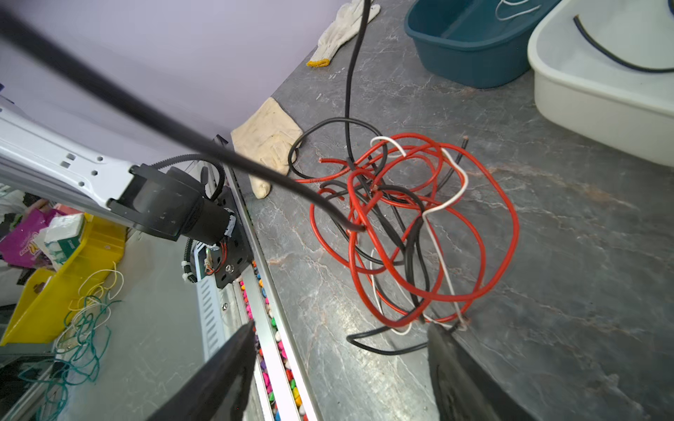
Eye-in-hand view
the surface at (73, 19) z distance from camera:
41.2 cm
proximity winner the surface at (483, 189) vs the surface at (198, 114):
The surface at (483, 189)
which nearer the surface at (116, 333) vs the surface at (371, 401):
The surface at (371, 401)
the surface at (371, 401) / the surface at (198, 114) distance:
64.4 cm
larger camera distance the surface at (67, 295) or the surface at (389, 363):
The surface at (67, 295)
the surface at (389, 363) ↔ the surface at (116, 333) distance:
54.9 cm
